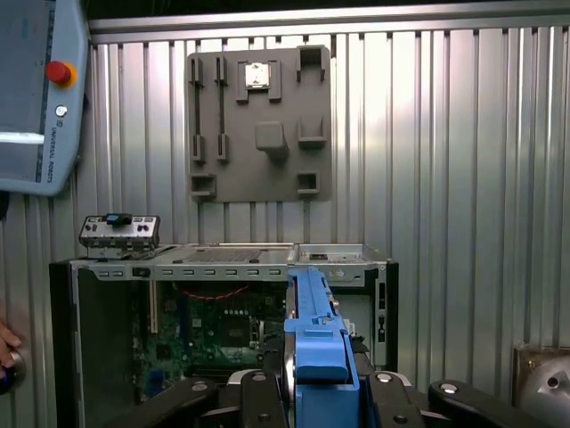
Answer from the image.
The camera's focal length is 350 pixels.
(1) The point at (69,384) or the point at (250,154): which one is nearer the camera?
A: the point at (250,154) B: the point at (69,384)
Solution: B
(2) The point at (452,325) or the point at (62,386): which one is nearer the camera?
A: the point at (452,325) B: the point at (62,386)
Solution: B
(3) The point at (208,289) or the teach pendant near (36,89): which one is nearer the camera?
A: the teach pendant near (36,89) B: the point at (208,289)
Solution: B
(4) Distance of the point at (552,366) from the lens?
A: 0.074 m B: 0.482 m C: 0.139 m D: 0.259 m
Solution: B
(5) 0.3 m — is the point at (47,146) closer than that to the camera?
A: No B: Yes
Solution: A
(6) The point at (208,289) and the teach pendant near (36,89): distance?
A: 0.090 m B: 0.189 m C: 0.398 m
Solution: C
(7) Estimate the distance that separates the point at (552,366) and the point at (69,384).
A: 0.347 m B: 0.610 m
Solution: B
